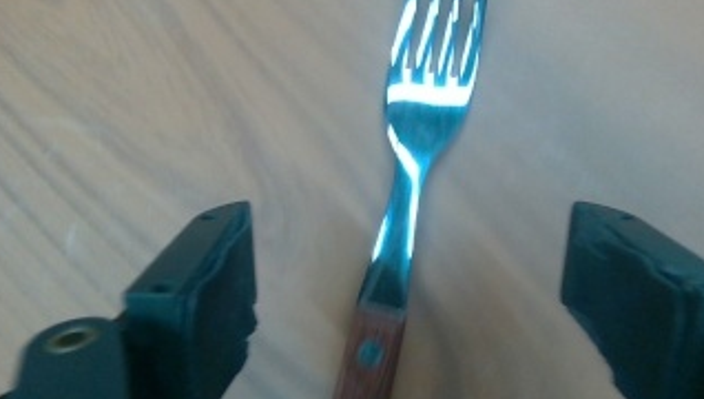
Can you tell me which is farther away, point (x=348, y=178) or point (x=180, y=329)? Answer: Point (x=348, y=178)
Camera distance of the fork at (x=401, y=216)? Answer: 133 millimeters
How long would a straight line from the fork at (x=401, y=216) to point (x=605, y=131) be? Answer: 61 millimeters
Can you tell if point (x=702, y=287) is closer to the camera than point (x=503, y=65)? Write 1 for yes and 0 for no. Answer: 1
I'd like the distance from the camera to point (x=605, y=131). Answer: 131 millimeters
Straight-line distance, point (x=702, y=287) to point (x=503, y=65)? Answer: 90 millimeters
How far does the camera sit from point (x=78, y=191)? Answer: 144 millimeters
